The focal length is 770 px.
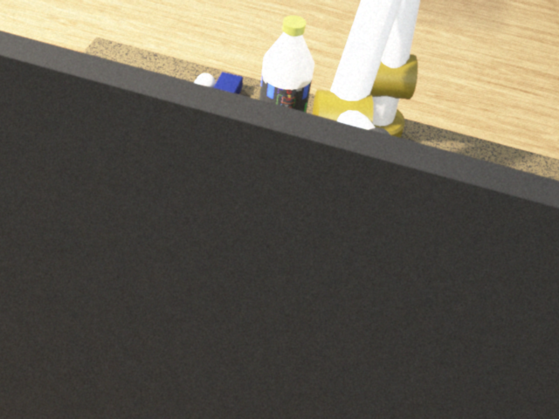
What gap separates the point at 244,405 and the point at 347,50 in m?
0.569

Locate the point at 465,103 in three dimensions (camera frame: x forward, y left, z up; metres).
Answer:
(2.425, -0.584, 0.334)

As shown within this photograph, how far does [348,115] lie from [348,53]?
8.2 cm

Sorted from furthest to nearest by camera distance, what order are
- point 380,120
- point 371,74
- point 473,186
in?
point 380,120, point 371,74, point 473,186

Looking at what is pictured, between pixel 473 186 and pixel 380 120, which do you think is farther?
pixel 380 120

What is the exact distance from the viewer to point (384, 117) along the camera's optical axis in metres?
1.144

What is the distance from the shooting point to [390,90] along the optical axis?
109.9cm

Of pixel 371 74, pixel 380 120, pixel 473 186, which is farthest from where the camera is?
pixel 380 120

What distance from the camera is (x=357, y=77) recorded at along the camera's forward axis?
3.233 ft

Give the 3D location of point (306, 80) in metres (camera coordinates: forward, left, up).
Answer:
(1.048, -0.036, 0.176)

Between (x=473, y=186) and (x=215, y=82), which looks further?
(x=215, y=82)

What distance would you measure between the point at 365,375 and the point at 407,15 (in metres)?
0.680

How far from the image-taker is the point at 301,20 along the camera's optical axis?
1015mm

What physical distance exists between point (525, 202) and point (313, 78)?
2107mm

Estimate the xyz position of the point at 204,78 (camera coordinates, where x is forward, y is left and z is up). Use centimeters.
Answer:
(120.1, 11.7, 20.6)

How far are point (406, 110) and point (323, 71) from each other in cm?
30.2

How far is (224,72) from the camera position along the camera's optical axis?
48.24 inches

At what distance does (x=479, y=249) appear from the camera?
15.41 inches

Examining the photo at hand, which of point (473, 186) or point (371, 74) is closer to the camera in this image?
point (473, 186)

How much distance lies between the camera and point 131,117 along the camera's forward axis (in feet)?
1.311

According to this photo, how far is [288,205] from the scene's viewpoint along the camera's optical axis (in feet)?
1.345

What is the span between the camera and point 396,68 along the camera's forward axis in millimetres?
1087

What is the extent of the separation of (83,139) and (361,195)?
15.6cm
